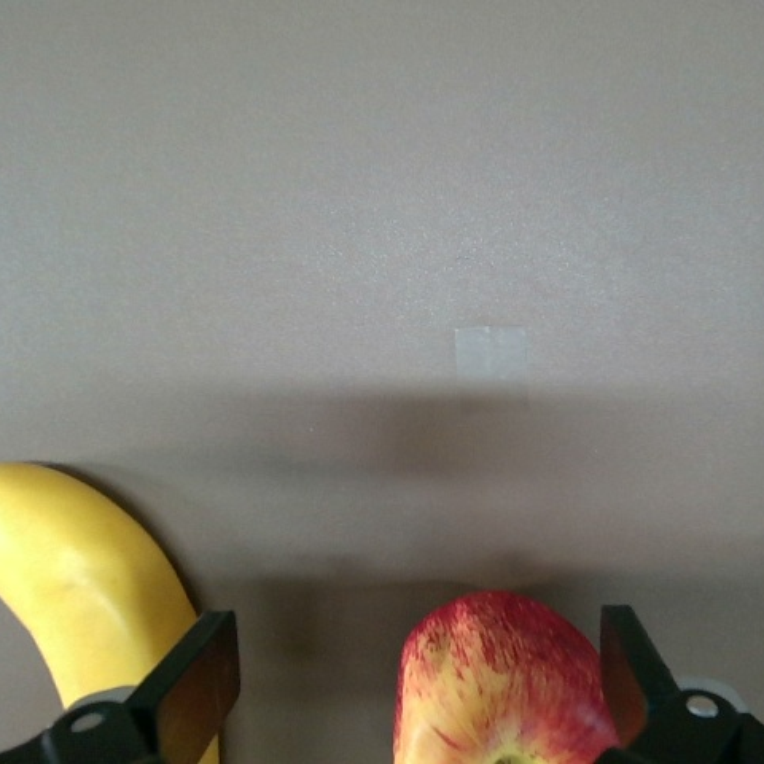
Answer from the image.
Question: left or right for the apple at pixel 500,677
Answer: The answer is right.

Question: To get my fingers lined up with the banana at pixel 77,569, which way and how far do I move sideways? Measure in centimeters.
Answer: Probably 11 cm left.

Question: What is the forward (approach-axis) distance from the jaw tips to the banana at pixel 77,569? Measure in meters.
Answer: 0.02 m along the approach axis.

